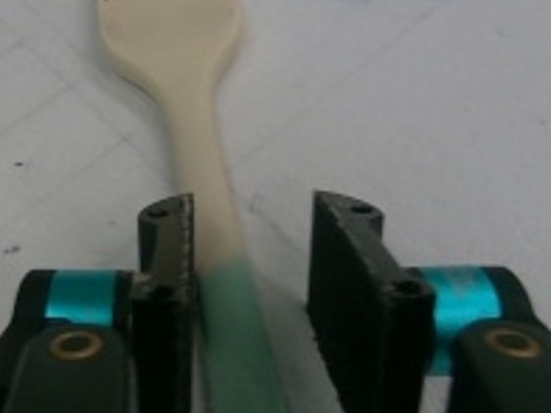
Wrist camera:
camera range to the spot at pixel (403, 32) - 5.6 in.
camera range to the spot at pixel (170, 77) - 5.0 in.
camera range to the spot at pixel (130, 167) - 4.7 in.
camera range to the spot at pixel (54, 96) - 4.9 in.
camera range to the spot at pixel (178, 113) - 4.9 in.
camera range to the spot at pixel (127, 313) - 2.9 in.
